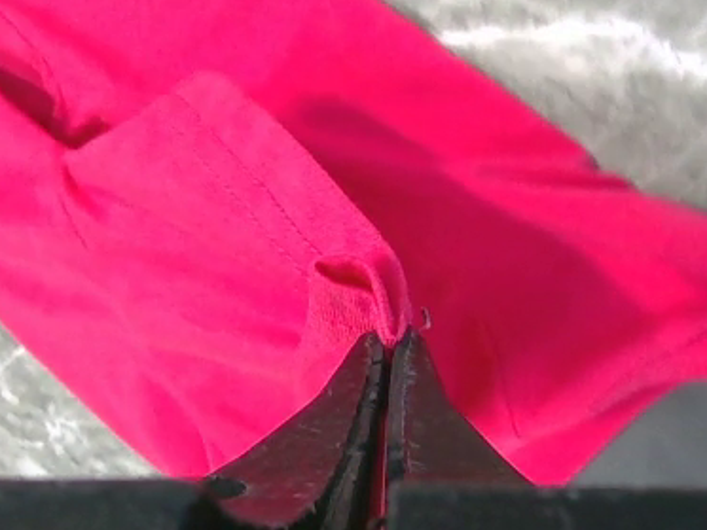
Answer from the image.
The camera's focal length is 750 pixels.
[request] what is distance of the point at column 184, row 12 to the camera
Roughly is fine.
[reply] 254 mm
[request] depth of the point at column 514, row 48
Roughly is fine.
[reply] 224 mm
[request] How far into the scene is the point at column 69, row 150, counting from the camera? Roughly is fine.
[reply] 263 mm
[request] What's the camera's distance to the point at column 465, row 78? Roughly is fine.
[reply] 230 mm
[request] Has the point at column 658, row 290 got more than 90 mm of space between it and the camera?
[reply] yes
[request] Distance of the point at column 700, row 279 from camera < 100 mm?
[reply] no
